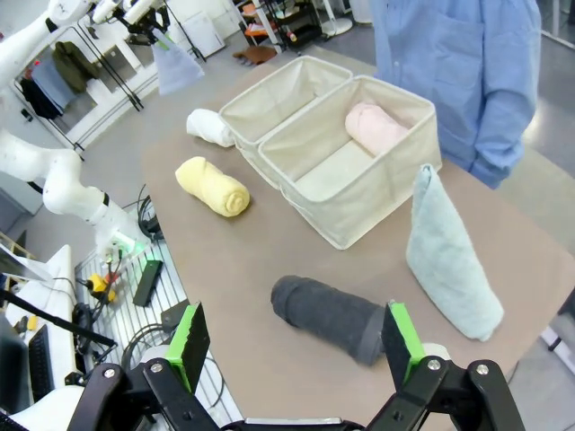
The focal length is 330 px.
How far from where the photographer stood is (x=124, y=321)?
88.2 centimetres

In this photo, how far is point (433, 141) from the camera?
1.725 feet

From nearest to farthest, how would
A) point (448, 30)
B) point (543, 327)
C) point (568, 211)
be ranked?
point (543, 327) → point (448, 30) → point (568, 211)

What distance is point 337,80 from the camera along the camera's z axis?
2.380 feet

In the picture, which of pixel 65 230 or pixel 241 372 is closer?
pixel 241 372

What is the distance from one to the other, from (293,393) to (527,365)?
1104 mm

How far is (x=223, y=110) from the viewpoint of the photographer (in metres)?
0.759

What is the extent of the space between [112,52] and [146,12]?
3.706 meters

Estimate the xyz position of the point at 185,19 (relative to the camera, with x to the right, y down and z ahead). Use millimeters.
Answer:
(-1285, -2546, 3393)

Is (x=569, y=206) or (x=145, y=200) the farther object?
(x=569, y=206)

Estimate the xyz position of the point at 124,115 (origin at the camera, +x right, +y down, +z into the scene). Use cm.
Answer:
(-219.5, -143.7, 383.7)

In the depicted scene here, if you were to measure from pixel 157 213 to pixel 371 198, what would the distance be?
23.71 inches

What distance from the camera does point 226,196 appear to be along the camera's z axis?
26.58 inches

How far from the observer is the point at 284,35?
2.890m

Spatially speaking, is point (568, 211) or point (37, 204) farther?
point (37, 204)

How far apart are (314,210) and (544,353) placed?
121.7cm

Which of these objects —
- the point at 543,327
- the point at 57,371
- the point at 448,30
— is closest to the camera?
the point at 543,327

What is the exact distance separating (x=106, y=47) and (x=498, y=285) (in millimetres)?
4442

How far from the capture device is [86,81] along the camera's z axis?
10.829 feet

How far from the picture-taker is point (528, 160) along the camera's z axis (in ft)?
4.733

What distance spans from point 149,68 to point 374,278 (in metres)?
4.319

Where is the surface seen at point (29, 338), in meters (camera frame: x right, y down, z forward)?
(-1.000, 0.450, 0.915)

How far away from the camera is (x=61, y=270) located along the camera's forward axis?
1.029 metres
